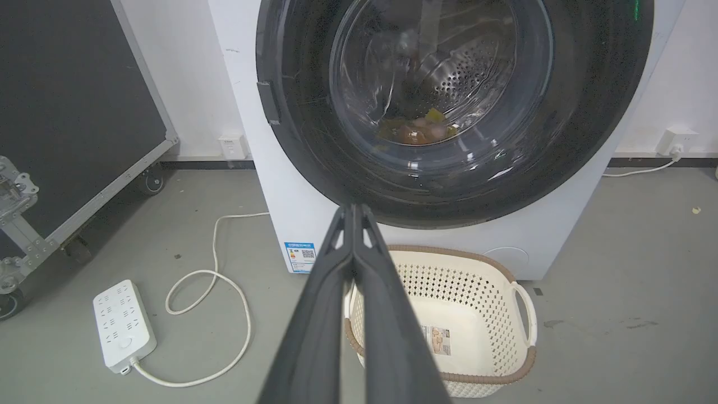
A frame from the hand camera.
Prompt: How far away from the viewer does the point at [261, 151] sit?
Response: The depth is 484 millimeters.

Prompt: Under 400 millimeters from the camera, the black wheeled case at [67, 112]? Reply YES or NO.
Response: NO

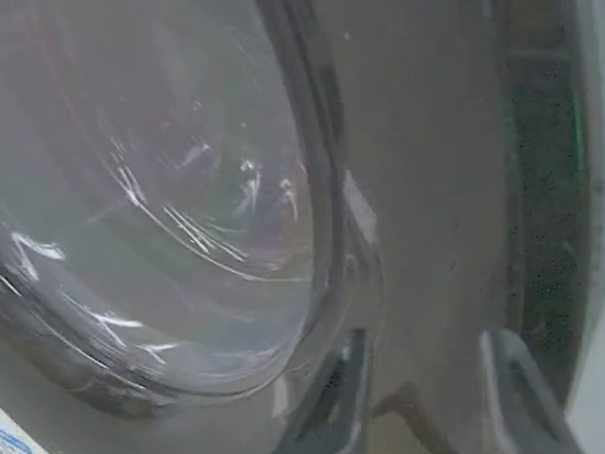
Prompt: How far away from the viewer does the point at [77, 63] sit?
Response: The depth is 323 millimeters.

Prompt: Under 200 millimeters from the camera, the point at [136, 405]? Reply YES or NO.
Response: NO

